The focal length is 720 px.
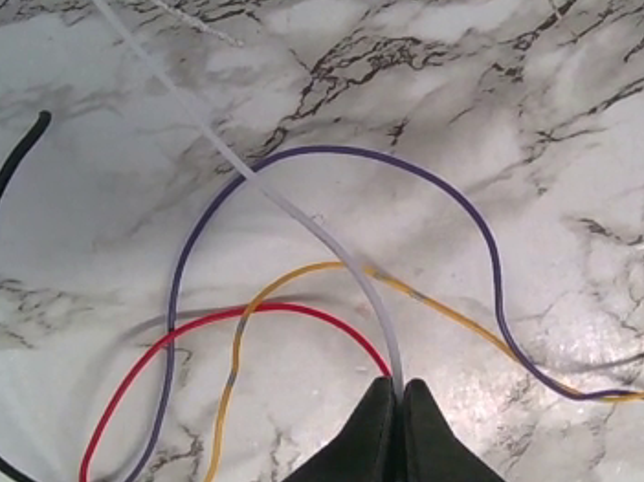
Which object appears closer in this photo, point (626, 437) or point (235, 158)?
point (235, 158)

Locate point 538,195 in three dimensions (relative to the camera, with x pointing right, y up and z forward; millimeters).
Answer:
(61, 13, 198)

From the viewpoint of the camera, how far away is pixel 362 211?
0.197 m

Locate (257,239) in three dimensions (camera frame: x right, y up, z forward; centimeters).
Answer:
(-1.7, 0.0, 19.7)

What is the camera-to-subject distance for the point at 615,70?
191mm

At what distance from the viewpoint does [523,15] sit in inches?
7.38

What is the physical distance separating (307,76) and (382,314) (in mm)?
68

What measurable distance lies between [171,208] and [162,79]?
0.032 metres

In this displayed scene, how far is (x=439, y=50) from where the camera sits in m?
0.189

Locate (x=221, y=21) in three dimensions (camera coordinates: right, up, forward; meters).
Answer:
(-0.024, 0.054, 0.185)

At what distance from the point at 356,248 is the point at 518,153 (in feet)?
0.169

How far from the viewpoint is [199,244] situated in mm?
197

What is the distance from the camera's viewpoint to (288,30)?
0.611 ft

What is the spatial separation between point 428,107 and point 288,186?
4.2cm

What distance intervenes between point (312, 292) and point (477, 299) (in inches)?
1.87

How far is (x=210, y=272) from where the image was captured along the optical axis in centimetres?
19.9

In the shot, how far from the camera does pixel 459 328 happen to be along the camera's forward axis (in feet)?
0.675

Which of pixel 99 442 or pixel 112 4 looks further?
pixel 99 442

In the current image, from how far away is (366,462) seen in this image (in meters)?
0.094
